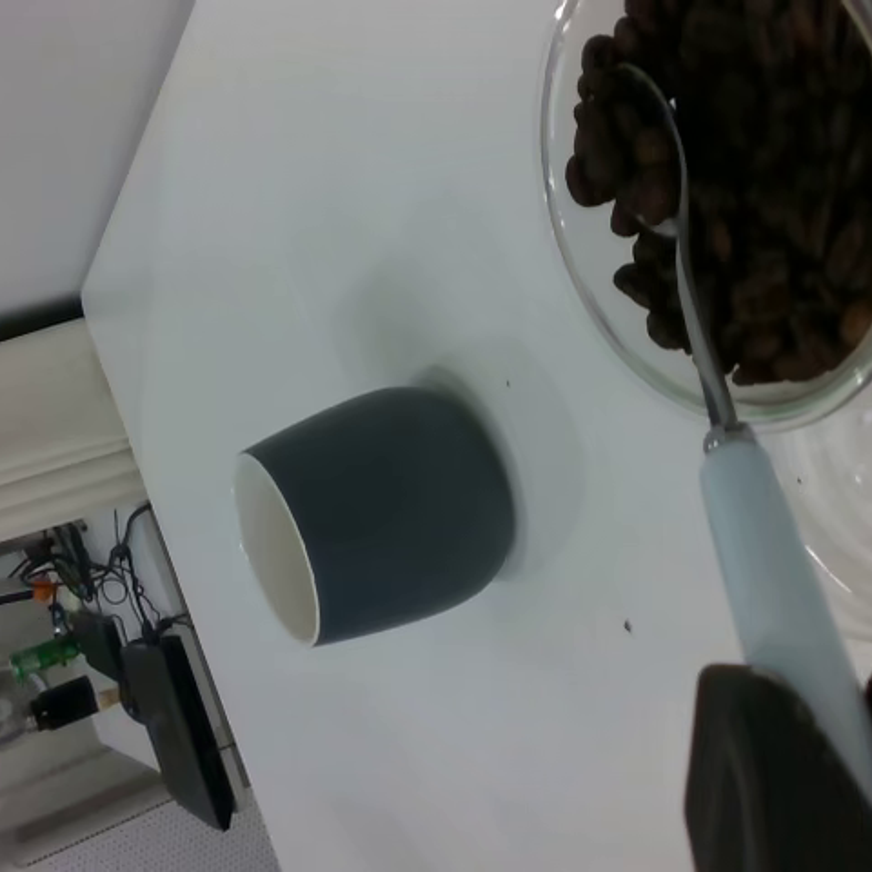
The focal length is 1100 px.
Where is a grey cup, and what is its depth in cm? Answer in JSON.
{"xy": [393, 507], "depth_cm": 40.8}
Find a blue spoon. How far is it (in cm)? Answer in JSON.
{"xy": [765, 545], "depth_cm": 14.4}
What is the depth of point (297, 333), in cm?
58.7
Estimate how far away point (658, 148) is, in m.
0.192
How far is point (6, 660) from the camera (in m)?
3.249
